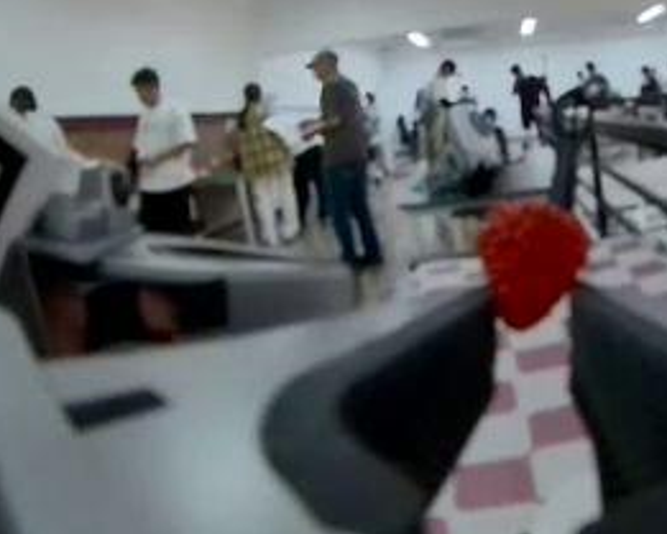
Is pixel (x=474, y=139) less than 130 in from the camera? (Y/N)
Y

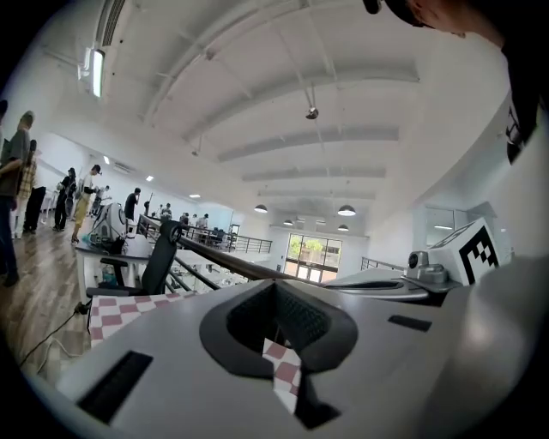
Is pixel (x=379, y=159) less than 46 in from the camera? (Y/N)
N

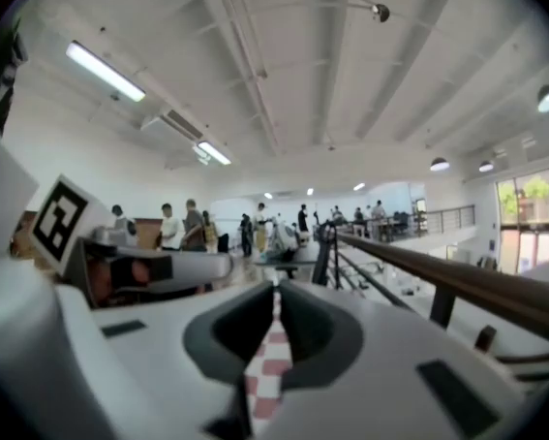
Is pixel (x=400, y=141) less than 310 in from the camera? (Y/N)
Y

